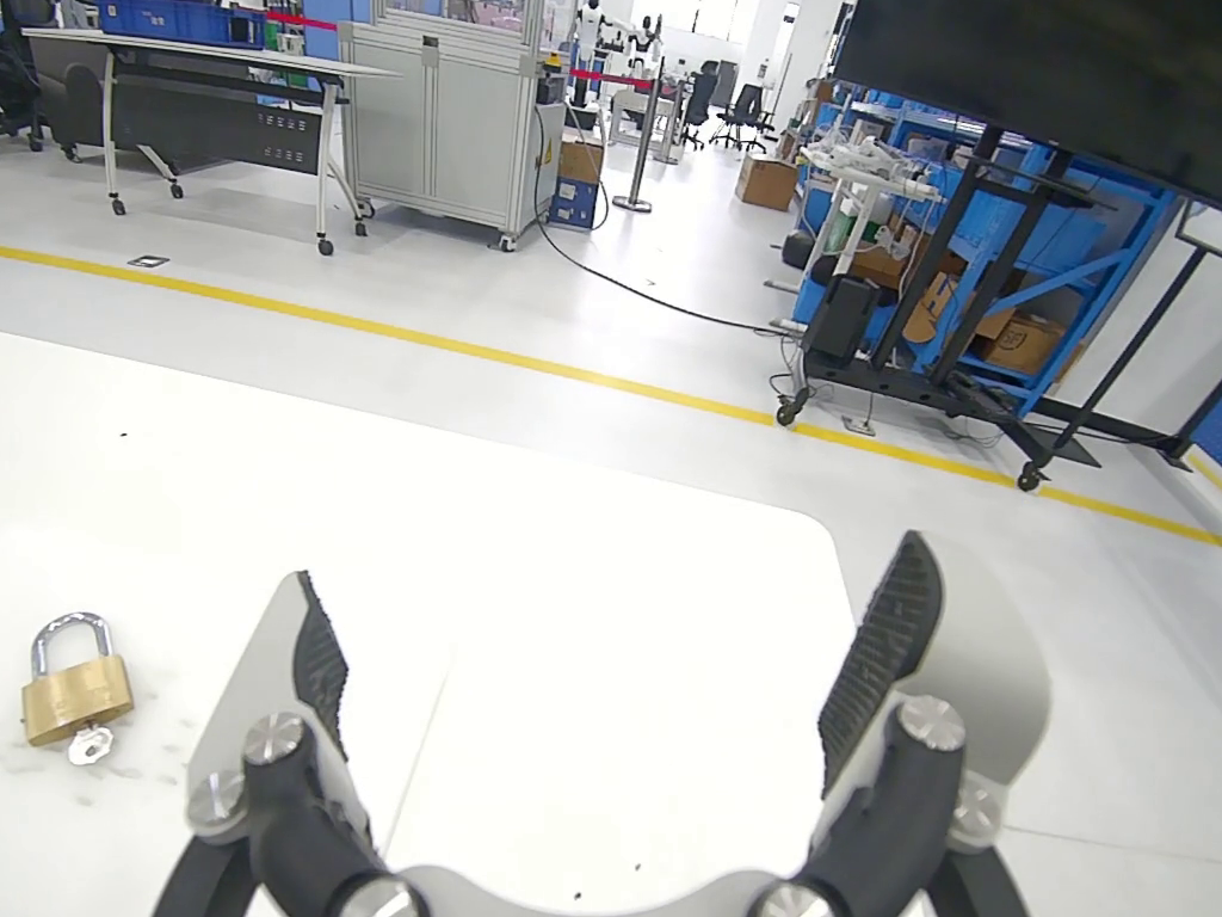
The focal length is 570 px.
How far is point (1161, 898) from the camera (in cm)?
98.1
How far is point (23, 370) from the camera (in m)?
0.455
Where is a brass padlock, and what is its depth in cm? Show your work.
Location: (93, 690)
Edge pixels: (23, 694), (116, 655)
Size in the image = √((116 − 23)² + (694 − 655)²) = 101 px
True size ≈ 4.6 cm
Distance = focal length × true size / size in the image = 570 × 4.6 / 101 = 26.0 cm
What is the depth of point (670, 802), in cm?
30.1
